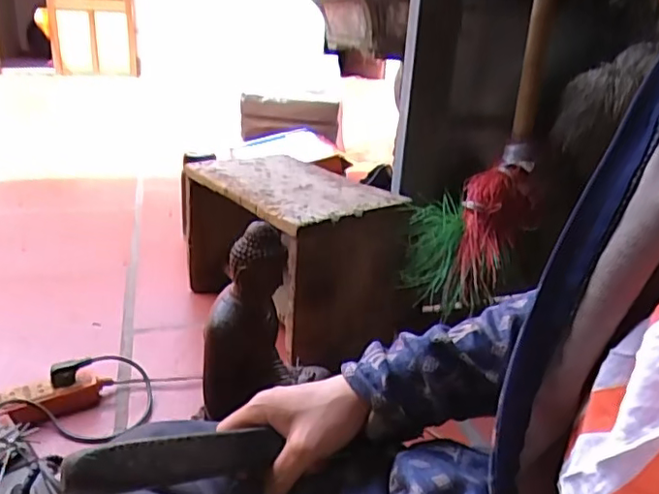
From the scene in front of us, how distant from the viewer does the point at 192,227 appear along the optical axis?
1114mm

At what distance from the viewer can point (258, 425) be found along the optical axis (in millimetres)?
423

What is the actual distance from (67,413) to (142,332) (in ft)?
0.801

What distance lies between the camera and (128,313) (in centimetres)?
108.3

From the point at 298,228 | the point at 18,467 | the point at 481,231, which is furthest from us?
the point at 481,231

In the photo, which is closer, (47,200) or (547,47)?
(547,47)

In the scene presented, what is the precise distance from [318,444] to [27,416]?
557 mm

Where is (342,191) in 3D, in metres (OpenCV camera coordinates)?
(0.022, -0.095, 0.975)

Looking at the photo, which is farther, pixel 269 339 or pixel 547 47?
pixel 547 47

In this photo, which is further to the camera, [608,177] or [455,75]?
[455,75]

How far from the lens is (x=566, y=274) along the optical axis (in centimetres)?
26.9

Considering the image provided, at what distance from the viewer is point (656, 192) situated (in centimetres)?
24.1

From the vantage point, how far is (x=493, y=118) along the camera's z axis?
110.3 centimetres

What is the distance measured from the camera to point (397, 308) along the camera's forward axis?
39.43 inches

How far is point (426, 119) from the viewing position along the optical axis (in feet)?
3.478

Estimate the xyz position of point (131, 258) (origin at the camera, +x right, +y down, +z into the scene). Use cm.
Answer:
(-45.0, 2.5, 126.9)

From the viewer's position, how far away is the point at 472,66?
105.9 centimetres

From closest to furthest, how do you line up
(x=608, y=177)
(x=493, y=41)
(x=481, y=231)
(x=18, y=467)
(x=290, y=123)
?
(x=608, y=177), (x=18, y=467), (x=481, y=231), (x=493, y=41), (x=290, y=123)

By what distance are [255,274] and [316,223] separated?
295 mm

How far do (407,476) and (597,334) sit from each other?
0.179 m

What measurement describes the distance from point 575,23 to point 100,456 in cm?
112.3

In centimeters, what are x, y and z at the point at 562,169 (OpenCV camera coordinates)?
(39.3, -13.2, 98.9)

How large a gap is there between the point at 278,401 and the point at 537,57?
0.804m
